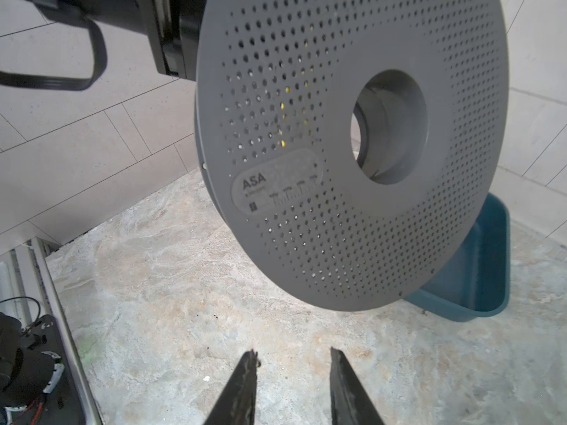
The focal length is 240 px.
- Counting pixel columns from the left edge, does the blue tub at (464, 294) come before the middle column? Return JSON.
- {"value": "no"}
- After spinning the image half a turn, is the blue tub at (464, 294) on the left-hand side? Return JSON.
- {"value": "yes"}
